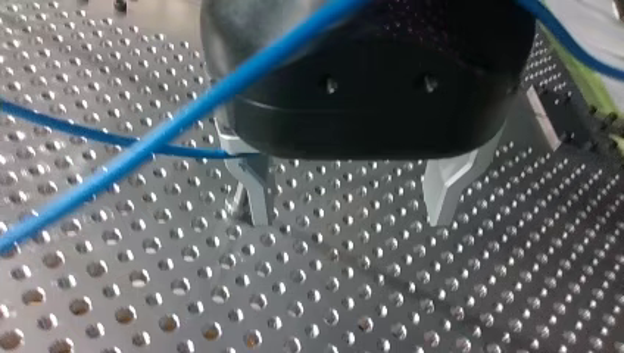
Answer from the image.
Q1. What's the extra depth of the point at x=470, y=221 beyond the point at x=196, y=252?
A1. About 8.3 centimeters.

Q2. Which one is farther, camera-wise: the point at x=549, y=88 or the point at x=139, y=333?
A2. Probably the point at x=549, y=88.

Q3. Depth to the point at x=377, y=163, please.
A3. The camera is 33.7 centimeters from the point at x=377, y=163.

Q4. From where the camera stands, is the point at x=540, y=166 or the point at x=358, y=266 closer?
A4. Pretty sure it's the point at x=358, y=266.

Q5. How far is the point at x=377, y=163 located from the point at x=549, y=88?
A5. Close to 31.6 centimeters.

